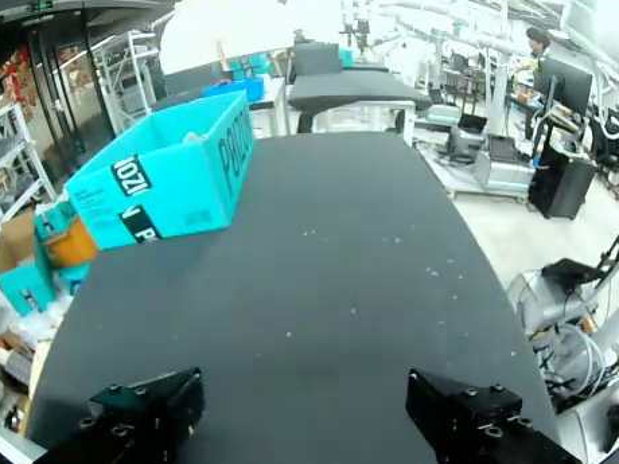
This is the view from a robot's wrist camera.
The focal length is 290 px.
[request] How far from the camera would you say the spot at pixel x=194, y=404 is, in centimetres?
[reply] 8.1
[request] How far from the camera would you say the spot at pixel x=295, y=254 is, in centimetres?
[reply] 39.2
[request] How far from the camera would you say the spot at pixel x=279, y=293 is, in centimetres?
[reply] 34.1
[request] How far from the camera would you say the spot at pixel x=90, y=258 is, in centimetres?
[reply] 129.0
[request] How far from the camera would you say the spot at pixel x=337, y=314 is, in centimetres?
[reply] 31.1
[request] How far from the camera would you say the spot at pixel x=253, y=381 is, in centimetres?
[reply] 25.4
